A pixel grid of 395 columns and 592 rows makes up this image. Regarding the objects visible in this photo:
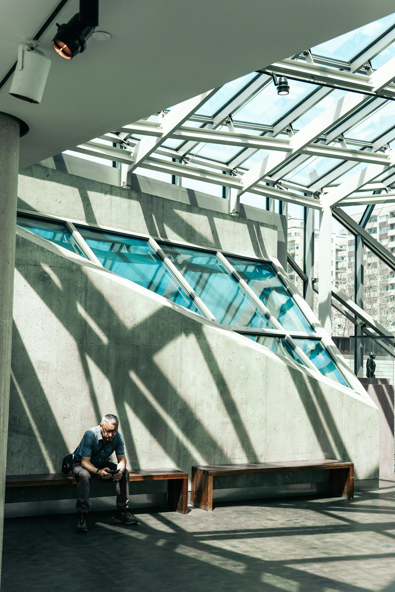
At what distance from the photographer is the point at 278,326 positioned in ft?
34.2

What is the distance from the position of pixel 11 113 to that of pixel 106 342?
3971 millimetres

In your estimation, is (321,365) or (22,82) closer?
(22,82)

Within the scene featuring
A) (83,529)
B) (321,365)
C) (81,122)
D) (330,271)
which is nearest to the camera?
(81,122)

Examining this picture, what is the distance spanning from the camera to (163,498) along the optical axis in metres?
7.85

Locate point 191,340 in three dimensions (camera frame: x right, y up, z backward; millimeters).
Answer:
(-85, -617, -8211)

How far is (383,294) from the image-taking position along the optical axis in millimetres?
15945

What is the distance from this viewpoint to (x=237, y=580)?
16.5 feet

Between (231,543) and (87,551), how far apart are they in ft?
4.94

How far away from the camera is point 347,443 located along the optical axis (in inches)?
373

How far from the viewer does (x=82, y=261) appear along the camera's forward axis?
773cm

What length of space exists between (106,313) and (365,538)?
4045mm

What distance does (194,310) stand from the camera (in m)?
9.21

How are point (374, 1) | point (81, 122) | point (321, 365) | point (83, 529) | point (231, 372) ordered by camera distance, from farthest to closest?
point (321, 365) > point (231, 372) > point (83, 529) > point (81, 122) > point (374, 1)

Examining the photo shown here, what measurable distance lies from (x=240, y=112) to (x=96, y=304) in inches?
199

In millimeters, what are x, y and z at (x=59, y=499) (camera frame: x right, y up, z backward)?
(-1653, -2426, -7062)

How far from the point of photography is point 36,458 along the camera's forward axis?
6.98 metres

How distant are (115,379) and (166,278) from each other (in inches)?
93.5

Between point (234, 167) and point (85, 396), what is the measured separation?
6695 mm

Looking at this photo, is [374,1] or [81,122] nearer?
[374,1]

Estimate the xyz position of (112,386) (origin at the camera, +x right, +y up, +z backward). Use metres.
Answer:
(-1.09, -1.16, -7.59)

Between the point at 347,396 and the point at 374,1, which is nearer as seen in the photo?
the point at 374,1

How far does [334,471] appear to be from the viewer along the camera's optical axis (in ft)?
29.7
